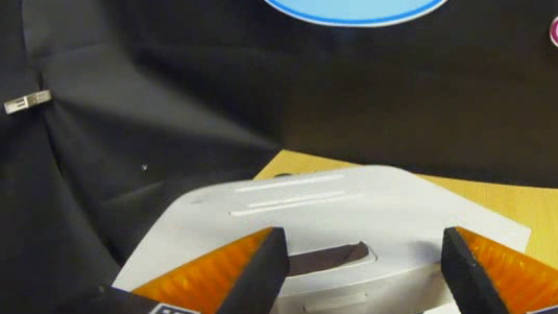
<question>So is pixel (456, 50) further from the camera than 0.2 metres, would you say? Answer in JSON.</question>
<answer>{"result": true}</answer>
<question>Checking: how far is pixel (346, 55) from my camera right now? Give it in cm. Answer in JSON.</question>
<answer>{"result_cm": 41.2}</answer>
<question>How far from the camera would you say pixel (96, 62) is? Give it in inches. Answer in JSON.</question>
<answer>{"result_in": 23.3}</answer>
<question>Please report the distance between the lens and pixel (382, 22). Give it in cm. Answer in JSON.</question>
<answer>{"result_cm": 34.3}</answer>
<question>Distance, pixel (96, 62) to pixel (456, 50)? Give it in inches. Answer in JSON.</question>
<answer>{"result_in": 25.6}</answer>
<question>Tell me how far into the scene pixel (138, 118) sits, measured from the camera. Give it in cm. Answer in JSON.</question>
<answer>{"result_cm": 67.9}</answer>
